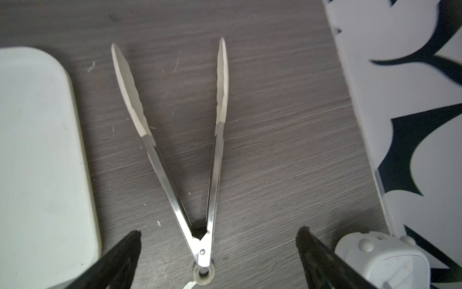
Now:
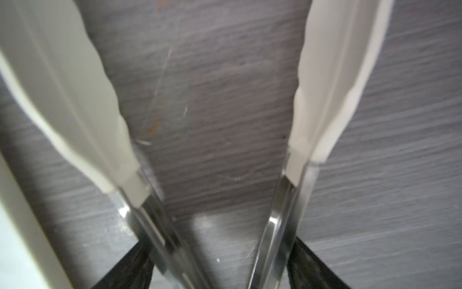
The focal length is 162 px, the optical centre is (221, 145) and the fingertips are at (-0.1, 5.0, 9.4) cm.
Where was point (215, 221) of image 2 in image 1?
[187, 168]
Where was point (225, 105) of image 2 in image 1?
[189, 111]
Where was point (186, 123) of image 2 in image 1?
[173, 119]
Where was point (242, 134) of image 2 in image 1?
[197, 123]
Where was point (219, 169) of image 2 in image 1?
[187, 139]
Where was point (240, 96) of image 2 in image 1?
[196, 108]
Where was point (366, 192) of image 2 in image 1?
[255, 149]
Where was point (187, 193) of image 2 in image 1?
[172, 152]
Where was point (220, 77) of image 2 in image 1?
[187, 101]
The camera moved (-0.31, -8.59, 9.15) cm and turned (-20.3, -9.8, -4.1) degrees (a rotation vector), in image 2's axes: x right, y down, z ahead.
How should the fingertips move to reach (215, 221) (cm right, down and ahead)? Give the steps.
Match in image 1: (187, 168)
Lens distortion: small
With the camera's turn undone = (187, 168) rotated by (20.3, 9.8, 4.1) degrees = (216, 108)
Parallax in y = 108 - 221 = -113 px
Pixels from centre = 108 - 145 = -37 px
Depth = (focal length · move down - pixels from centre · move ahead) / parallax = (162 · (-8.59) - (-37) · 9.15) / (-113) = (-1391.58 - (-338.55)) / (-113) = -1053.03 / (-113) = 9.3 cm
Right of the camera ≈ -0.3 cm
Down from the camera ≈ 4.1 cm
From the fingertips = (right, down, depth) - fingertips = (-0.3, 4.1, 9.3) - (-0.1, 5.0, 9.4) = (-0.2, -0.9, -0.1) cm
Is that point where the fingertips would close? yes
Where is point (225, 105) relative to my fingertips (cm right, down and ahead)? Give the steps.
Match in image 1: (189, 111)
Lens distortion: small
With the camera's turn undone = (189, 111) rotated by (20.3, 9.8, 4.1) degrees = (220, 43)
Parallax in y = 43 - 105 = -62 px
Pixels from centre = 43 - 145 = -102 px
Depth = (focal length · move down - pixels from centre · move ahead) / parallax = (162 · (-8.59) - (-102) · 9.15) / (-62) = (-1391.58 - (-933.3)) / (-62) = -458.28 / (-62) = 7.4 cm
Right of the camera = (x - centre x) · depth / focal length = (225 - 221) · 7.4 / 162 = 0.2 cm
Down from the camera = (y - centre y) · depth / focal length = (105 - 145) · 7.4 / 162 = -1.8 cm
From the fingertips = (right, down, depth) - fingertips = (0.2, -1.8, 7.4) - (-0.1, 5.0, 9.4) = (0.3, -6.8, -2.0) cm
Is that point where the fingertips would close? no
